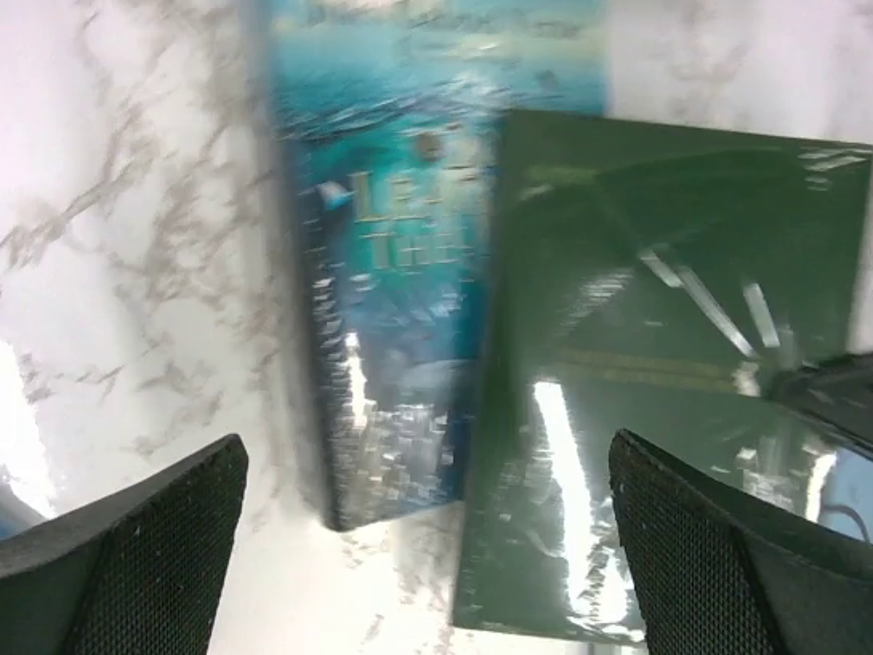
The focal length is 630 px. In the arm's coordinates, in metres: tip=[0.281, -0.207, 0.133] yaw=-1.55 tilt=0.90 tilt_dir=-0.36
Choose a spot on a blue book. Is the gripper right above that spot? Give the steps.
Blue book: at (396, 74)
Going straight down, the gripper lands at: (313, 403)
Gap right in the image ≈ 0.032 m
Gap up in the image ≈ 0.126 m
Image right, in the arm's axes = (cos(yaw), sin(yaw)) = (cos(-1.55), sin(-1.55)) = (0.021, -1.000)
Image up, in the arm's axes = (-sin(yaw), cos(yaw)) = (1.000, 0.021)
Move = gap right * image right + gap up * image up = 0.032 * (0.021, -1.000) + 0.126 * (1.000, 0.021) = (0.127, -0.029) m
Target = tip + move = (0.281, -0.207) + (0.127, -0.029) = (0.408, -0.236) m
Distance to move = sqrt(0.127^2 + (-0.029)^2) = 0.130 m
Lined up (within 0.02 m)? 0.130 >= 0.02, so no
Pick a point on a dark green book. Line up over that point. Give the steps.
Dark green book: at (676, 261)
Going straight down, the gripper lands at: (313, 403)
Gap right in the image ≈ 0.136 m
Gap up in the image ≈ 0.055 m
Image right, in the arm's axes = (cos(yaw), sin(yaw)) = (cos(-1.55), sin(-1.55)) = (0.021, -1.000)
Image up, in the arm's axes = (-sin(yaw), cos(yaw)) = (1.000, 0.021)
Move = gap right * image right + gap up * image up = 0.136 * (0.021, -1.000) + 0.055 * (1.000, 0.021) = (0.058, -0.135) m
Target = tip + move = (0.281, -0.207) + (0.058, -0.135) = (0.339, -0.342) m
Distance to move = sqrt(0.058^2 + (-0.135)^2) = 0.147 m
Lined up before moving (within 0.02 m)? 0.147 >= 0.02, so no
